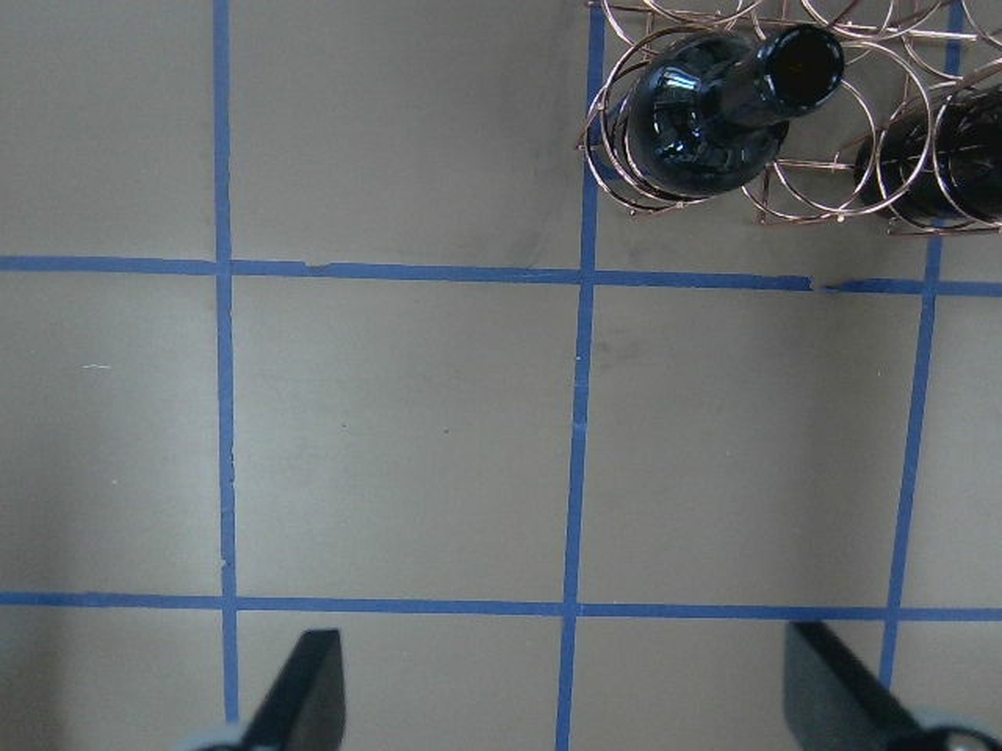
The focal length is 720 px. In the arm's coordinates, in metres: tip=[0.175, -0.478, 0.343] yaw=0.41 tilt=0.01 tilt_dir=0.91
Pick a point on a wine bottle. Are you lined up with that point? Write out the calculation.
Wine bottle: at (711, 105)
Spot straight below the gripper: (517, 416)
Gap right in the image ≈ 0.075 m
Gap up in the image ≈ 0.154 m
Image right, in the arm's axes = (cos(yaw), sin(yaw)) = (cos(0.41), sin(0.41)) = (0.917, 0.399)
Image up, in the arm's axes = (-sin(yaw), cos(yaw)) = (-0.399, 0.917)
Move = gap right × image right + gap up × image up = 0.075 × (0.917, 0.399) + 0.154 × (-0.399, 0.917) = (0.007, 0.171) m
Goal = tip + move = (0.175, -0.478) + (0.007, 0.171) = (0.182, -0.307) m
Length of the move = √(0.007² + 0.171²) = 0.171 m
Lined up (within 0.02 m)? 0.171 ≥ 0.02, so no
